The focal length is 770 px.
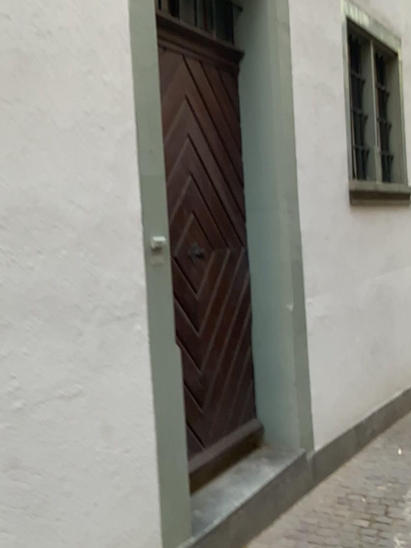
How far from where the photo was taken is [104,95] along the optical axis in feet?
8.95

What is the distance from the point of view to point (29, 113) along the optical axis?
92.7 inches

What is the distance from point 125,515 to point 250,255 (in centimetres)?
195

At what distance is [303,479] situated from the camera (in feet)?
14.0

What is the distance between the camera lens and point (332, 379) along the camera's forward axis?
4.84m

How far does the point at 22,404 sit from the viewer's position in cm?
231

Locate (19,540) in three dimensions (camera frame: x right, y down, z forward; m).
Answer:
(-0.55, 0.78, 2.28)

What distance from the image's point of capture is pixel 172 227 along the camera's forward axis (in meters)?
3.67

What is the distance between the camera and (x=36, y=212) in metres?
2.39

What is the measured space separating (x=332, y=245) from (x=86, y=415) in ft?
8.80

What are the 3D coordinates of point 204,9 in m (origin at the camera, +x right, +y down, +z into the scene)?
(-0.01, -1.39, 3.95)

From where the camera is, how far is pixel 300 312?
176 inches

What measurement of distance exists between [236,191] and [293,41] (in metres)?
0.97

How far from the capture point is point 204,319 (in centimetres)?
394

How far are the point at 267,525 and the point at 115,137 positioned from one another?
6.59 feet

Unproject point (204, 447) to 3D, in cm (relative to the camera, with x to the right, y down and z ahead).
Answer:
(-1, 87, 390)

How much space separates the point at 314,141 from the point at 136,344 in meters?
2.31
